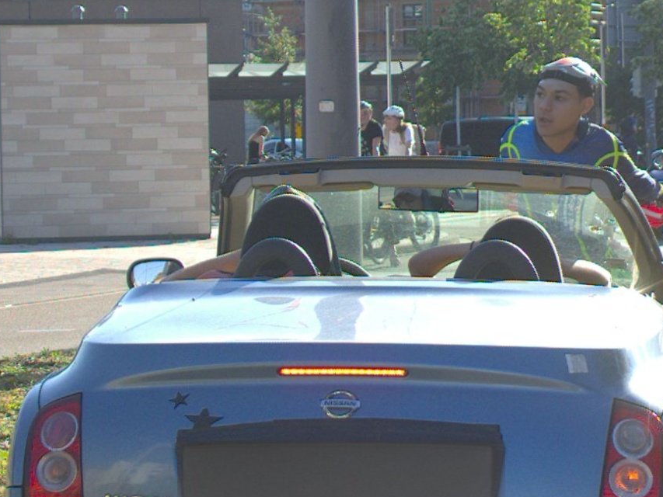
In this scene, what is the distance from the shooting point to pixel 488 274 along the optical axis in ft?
23.8

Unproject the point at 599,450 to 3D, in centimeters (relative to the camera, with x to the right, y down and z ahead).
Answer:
(58, 44, 580)

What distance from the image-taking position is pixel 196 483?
5943mm

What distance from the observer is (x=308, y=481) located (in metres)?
5.83

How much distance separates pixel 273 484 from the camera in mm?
5958

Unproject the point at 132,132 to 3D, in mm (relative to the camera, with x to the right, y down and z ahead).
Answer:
(-2590, -1506, 34753)

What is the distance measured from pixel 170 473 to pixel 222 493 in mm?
282

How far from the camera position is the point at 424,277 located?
7.26 meters

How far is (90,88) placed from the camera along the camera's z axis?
114 ft

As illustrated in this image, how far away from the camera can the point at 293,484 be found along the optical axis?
595 centimetres

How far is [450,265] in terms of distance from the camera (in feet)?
23.9

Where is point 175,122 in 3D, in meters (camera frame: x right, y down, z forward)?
(-2.04, -1.64, 34.83)

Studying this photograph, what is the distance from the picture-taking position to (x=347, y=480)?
583 cm
